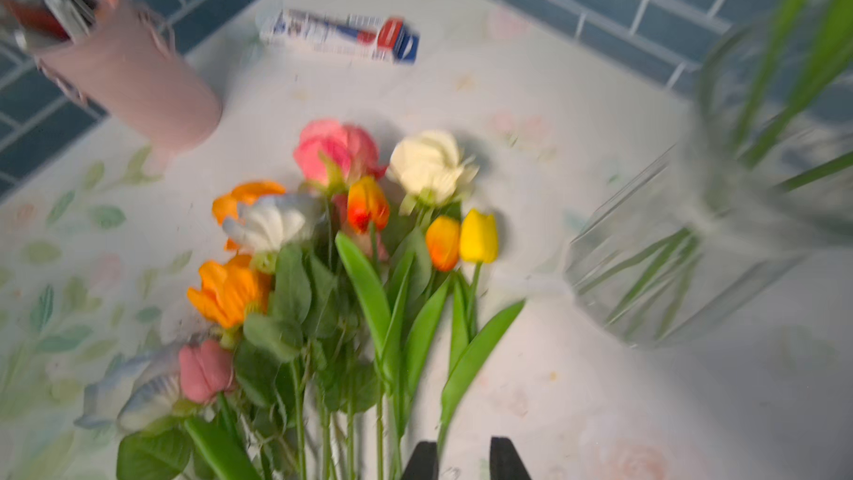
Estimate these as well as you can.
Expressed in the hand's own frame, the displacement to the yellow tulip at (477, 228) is 16 mm right, 2 mm up and 180 mm forward.
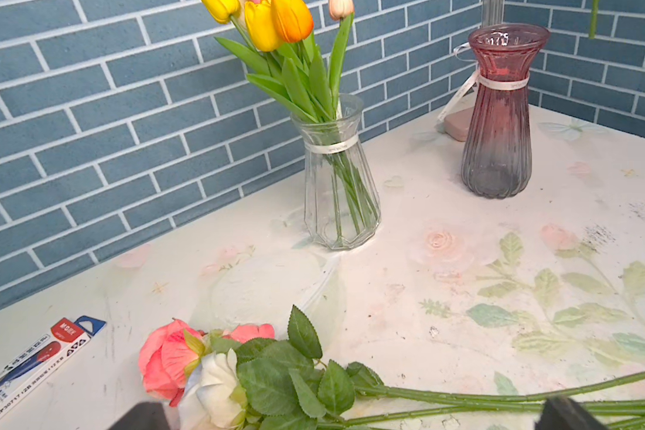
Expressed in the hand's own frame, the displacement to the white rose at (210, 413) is 111 mm left, 204 mm down and 138 mm forward.
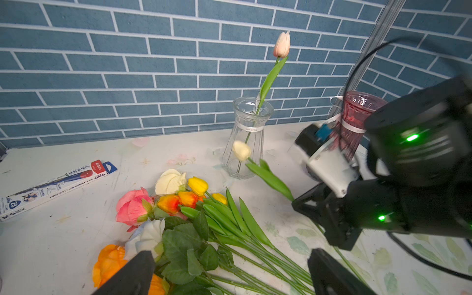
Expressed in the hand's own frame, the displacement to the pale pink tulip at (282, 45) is 103 mm right, 126 mm up and 320 mm forward.
